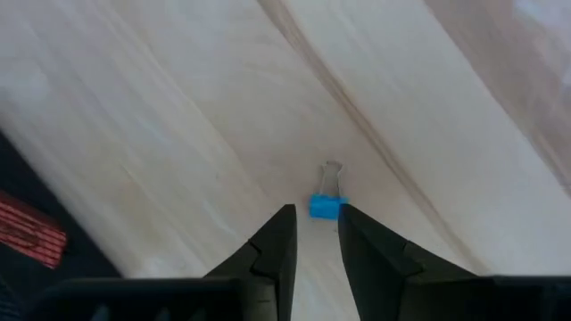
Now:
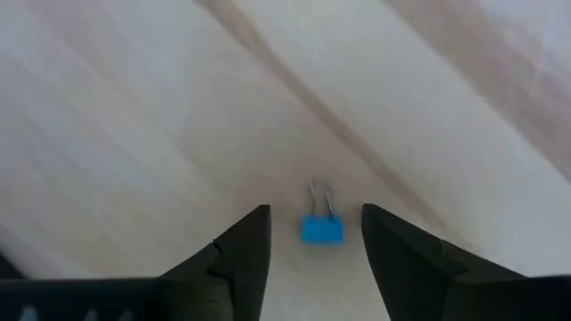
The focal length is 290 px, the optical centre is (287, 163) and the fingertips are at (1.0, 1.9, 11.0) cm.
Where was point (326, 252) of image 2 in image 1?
[329, 227]
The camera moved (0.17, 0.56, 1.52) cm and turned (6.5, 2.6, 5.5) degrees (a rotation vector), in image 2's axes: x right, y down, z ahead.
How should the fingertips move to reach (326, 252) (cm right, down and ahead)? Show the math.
Match in image 1: (329, 227)
Lens distortion: small
Without the rotation = (329, 227) rotated by (-6.5, -2.6, -5.5) degrees = (324, 258)
Shift in y = 258 - 252 = 6 px, too small to triangulate
Estimated depth ≈ 11.4 cm
Right of the camera = (x - centre x) * depth / focal length = (326 - 287) * 11.4 / 290 = 1.5 cm
Down from the camera = (y - centre y) * depth / focal length = (252 - 163) * 11.4 / 290 = 3.5 cm
Offset = (right, down, depth) - fingertips = (1.5, 3.5, 11.4) - (1.0, 1.9, 11.0) = (0.5, 1.6, 0.4) cm
Between the fingers? maybe
